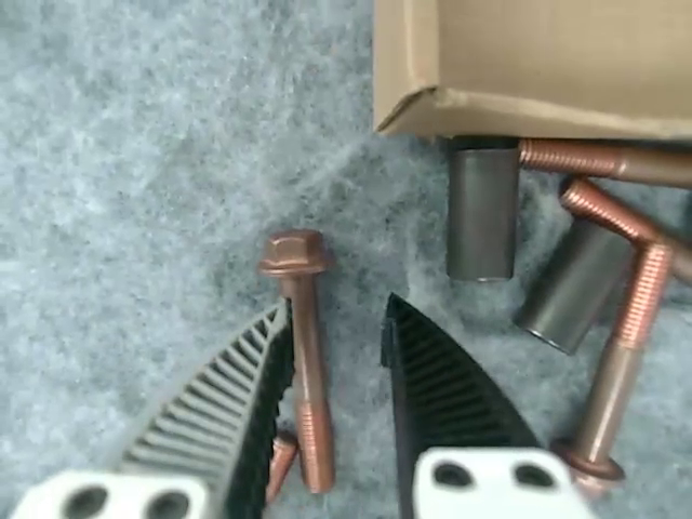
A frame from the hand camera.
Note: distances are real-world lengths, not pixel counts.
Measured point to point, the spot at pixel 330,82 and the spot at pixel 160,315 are 75 millimeters apart.
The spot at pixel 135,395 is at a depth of 131 millimeters.
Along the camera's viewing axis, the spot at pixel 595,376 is 136 millimeters out.
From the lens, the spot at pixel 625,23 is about 126 millimeters away.
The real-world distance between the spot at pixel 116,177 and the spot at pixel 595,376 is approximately 139 millimeters.
